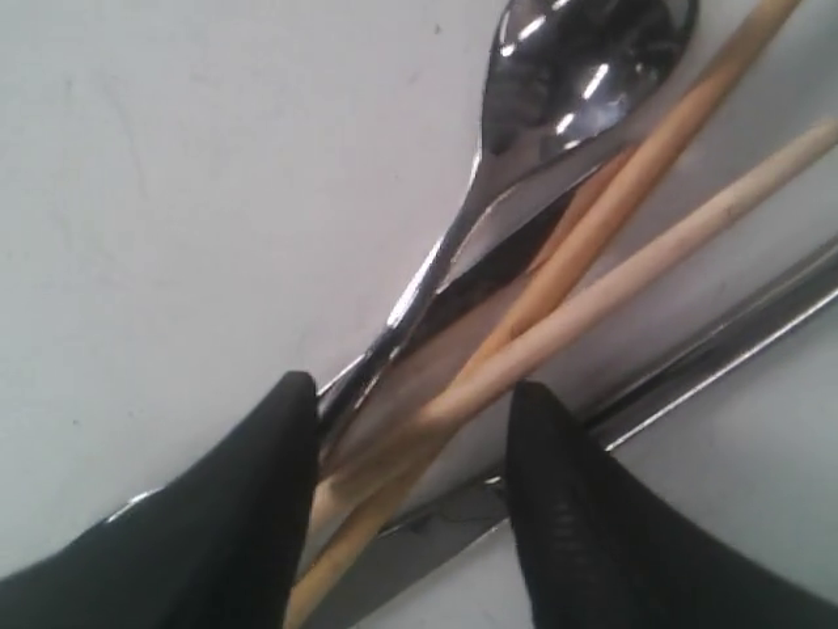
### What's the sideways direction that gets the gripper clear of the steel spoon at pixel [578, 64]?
left

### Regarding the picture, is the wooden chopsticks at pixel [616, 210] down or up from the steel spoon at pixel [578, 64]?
down

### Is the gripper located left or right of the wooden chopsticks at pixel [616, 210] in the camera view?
left

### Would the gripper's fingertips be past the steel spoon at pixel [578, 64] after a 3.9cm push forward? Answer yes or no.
yes

